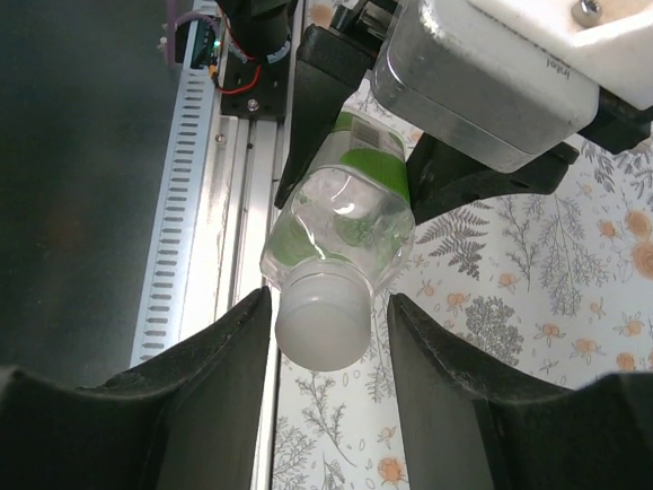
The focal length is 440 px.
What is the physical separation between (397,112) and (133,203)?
1.327 feet

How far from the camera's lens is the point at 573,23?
3.21 inches

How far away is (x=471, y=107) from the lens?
0.090m

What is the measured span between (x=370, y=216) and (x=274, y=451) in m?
0.284

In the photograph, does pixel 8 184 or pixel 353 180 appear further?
pixel 8 184

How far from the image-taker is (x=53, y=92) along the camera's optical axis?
0.481 metres

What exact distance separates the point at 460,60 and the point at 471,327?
14.90 inches

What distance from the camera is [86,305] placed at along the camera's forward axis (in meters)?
0.409

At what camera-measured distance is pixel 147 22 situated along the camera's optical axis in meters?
0.522

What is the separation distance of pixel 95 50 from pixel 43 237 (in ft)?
0.745

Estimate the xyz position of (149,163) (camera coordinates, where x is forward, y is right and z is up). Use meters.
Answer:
(0.461, -0.183, 0.085)

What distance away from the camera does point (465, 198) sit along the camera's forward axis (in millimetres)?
188

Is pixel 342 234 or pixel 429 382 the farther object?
pixel 342 234

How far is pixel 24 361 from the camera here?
39.0cm

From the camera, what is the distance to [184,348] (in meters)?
0.095

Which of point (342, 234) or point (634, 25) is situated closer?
point (634, 25)

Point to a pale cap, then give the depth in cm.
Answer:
(323,329), 14.0 cm

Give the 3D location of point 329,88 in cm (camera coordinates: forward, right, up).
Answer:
(15.2, 0.1, 5.4)
